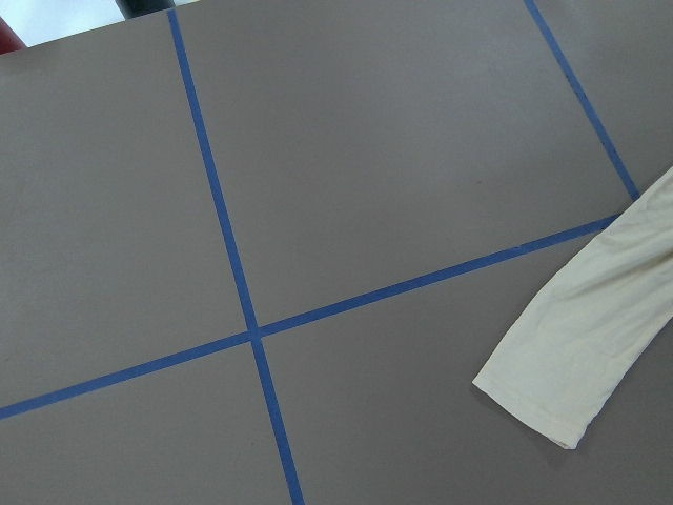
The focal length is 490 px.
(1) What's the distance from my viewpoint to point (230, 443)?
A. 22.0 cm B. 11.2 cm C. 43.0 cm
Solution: C. 43.0 cm
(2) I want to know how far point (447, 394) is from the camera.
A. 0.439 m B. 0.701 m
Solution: A. 0.439 m
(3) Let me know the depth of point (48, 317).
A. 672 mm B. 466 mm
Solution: B. 466 mm
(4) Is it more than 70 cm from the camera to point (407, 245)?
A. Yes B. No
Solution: B. No
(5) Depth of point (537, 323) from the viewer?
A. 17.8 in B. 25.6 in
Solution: A. 17.8 in
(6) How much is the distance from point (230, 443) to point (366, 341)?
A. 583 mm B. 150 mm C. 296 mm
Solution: B. 150 mm
